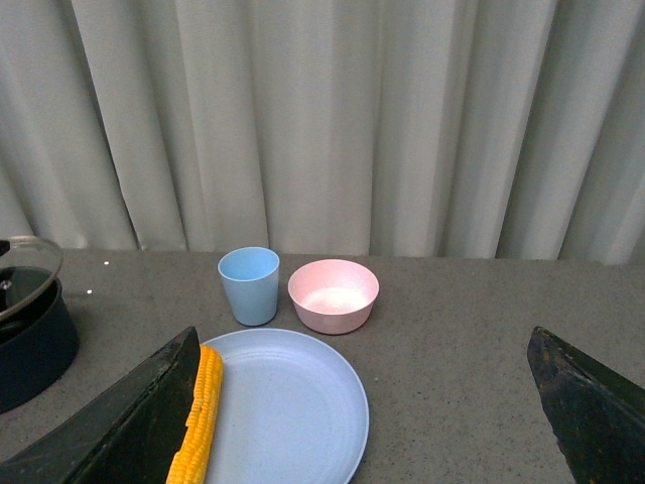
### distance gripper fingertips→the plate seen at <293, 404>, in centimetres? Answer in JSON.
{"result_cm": 35.0}

